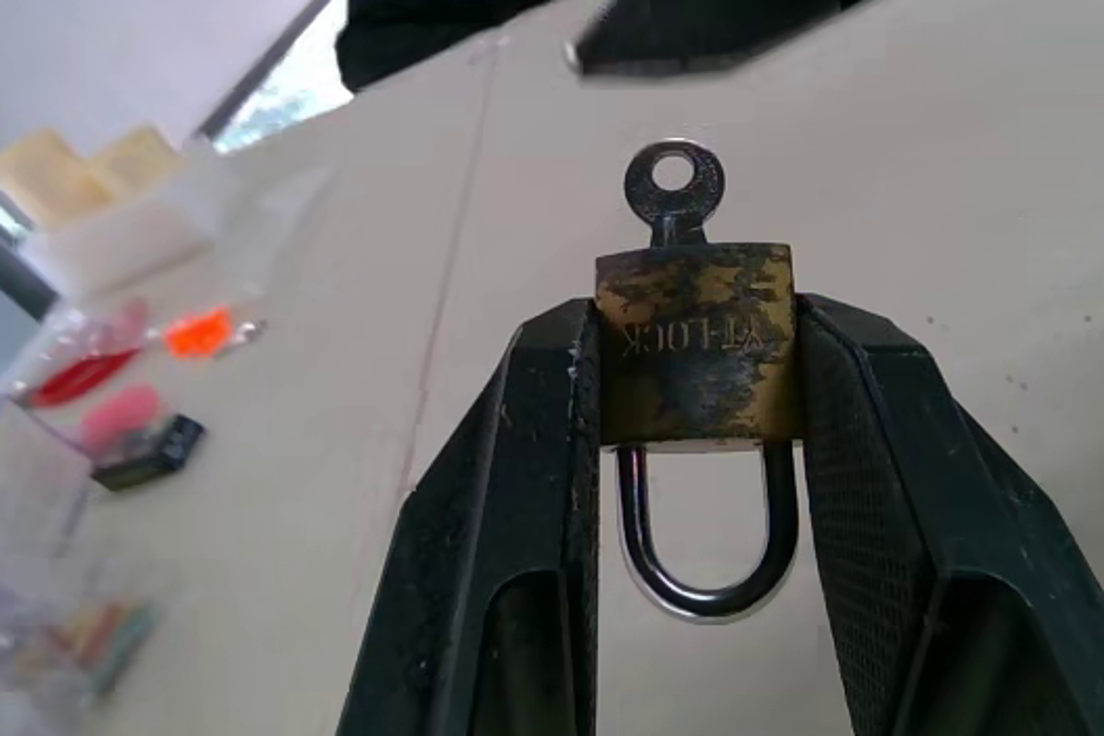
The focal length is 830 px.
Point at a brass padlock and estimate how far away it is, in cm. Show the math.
Pixel: (693, 310)
Opposite edges: (692, 142), (707, 616)
Size in pixels = √((707 − 692)² + (616 − 142)²) = 474 px
Actual size ≈ 5.9 cm
Depth = focal length × actual size / size in pixels = 830 × 5.9 / 474 = 10.3 cm
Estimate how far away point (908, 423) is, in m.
0.07
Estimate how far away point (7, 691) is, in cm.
26.3
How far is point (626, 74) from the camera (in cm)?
13.8
